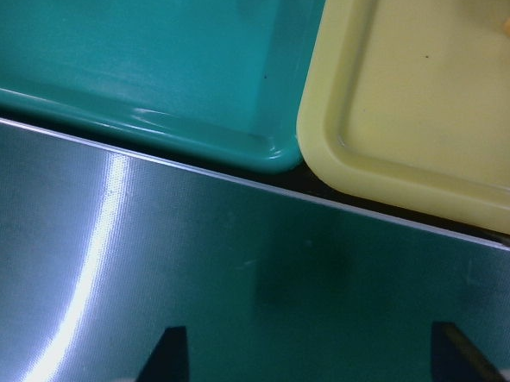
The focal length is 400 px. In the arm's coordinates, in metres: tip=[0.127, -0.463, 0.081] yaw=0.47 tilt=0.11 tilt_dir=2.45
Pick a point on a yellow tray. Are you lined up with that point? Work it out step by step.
Yellow tray: pixel (425, 113)
Going straight down, the gripper lands at: (305, 319)
Gap right in the picture ≈ 0.073 m
Gap up in the picture ≈ 0.100 m
Picture right, in the arm's axes = (cos(yaw), sin(yaw)) = (cos(0.47), sin(0.47)) = (0.892, 0.453)
Picture up, in the arm's axes = (-sin(yaw), cos(yaw)) = (-0.453, 0.892)
Move = gap right × picture right + gap up × picture up = 0.073 × (0.892, 0.453) + 0.100 × (-0.453, 0.892) = (0.020, 0.122) m
Goal = tip + move = (0.127, -0.463) + (0.020, 0.122) = (0.147, -0.341) m
Distance to move = √(0.020² + 0.122²) = 0.124 m
Lined up (within 0.02 m)? 0.124 ≥ 0.02, so no
